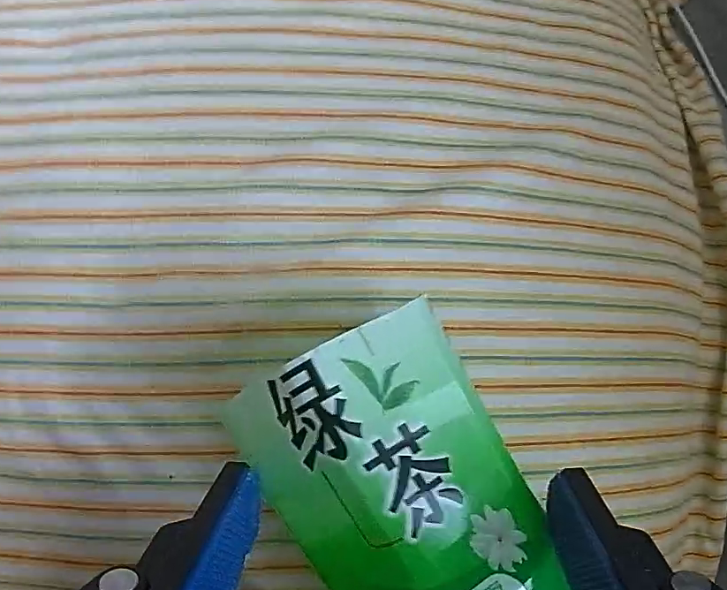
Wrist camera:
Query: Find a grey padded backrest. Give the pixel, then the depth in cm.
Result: I don't see any grey padded backrest in this image.
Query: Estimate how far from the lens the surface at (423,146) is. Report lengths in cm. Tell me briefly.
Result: Estimated at 17.6 centimetres.
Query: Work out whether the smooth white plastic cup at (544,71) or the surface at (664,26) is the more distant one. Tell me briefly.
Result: I can't spot any smooth white plastic cup.
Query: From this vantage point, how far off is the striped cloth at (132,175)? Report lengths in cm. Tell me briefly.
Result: Somewhere near 15.9 centimetres.
